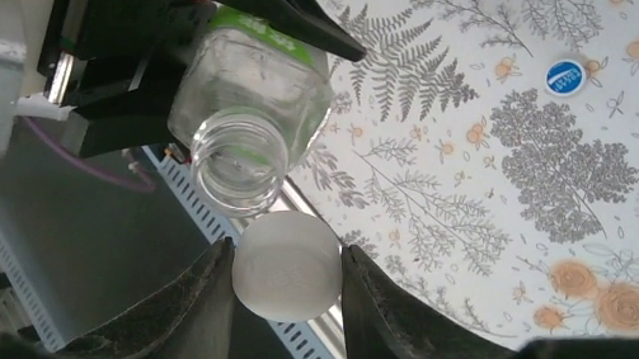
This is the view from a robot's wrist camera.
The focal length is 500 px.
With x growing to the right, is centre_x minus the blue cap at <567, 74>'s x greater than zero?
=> No
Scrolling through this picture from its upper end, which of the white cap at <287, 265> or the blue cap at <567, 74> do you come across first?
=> The blue cap
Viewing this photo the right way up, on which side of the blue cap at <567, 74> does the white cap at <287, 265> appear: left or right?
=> Left
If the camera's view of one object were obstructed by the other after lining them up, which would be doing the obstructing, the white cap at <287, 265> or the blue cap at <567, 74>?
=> The white cap
